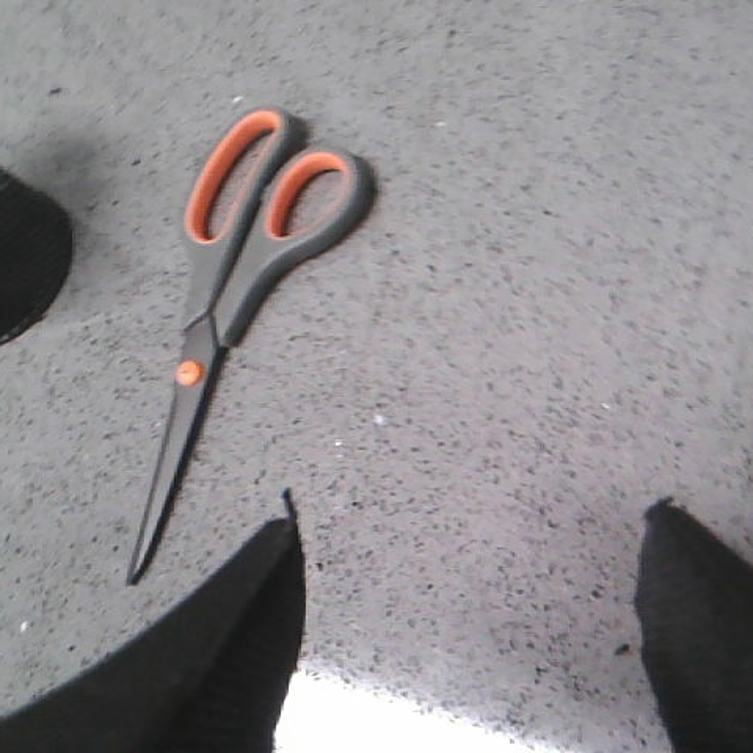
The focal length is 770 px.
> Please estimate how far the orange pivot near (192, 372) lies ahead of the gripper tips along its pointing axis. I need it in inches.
7.2 in.
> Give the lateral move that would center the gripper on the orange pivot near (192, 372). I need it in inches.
4.3 in left.
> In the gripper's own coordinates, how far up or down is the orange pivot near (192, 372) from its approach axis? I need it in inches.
1.6 in down.
